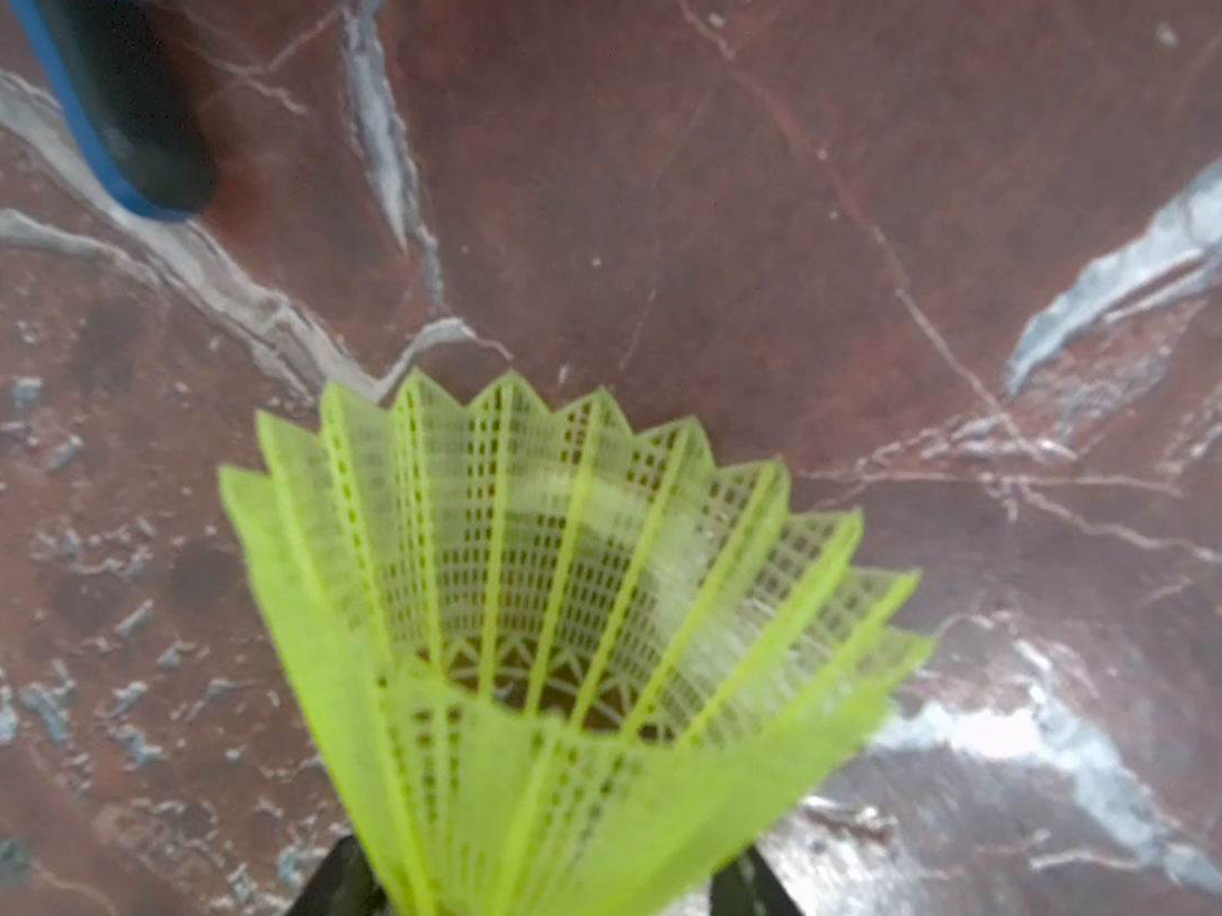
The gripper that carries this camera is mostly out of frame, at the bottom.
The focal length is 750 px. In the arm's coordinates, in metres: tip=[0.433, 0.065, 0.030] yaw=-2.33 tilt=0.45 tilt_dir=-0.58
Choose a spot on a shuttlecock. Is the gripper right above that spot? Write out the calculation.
Shuttlecock: at (589, 654)
Going straight down, the gripper lands at: (551, 817)
Offset right in the image ≈ 0.006 m
Offset up in the image ≈ 0.023 m
Image right, in the arm's axes = (cos(yaw), sin(yaw)) = (cos(-2.33), sin(-2.33)) = (-0.688, -0.725)
Image up, in the arm's axes = (-sin(yaw), cos(yaw)) = (0.725, -0.688)
Move = offset right × image right + offset up × image up = 0.006 × (-0.688, -0.725) + 0.023 × (0.725, -0.688) = (0.013, -0.020) m
New position = tip + move = (0.433, 0.065) + (0.013, -0.020) = (0.446, 0.045) m
Length of the move = √(0.013² + (-0.020)²) = 0.024 m
Lined up (within 0.02 m)? 0.024 ≥ 0.02, so no
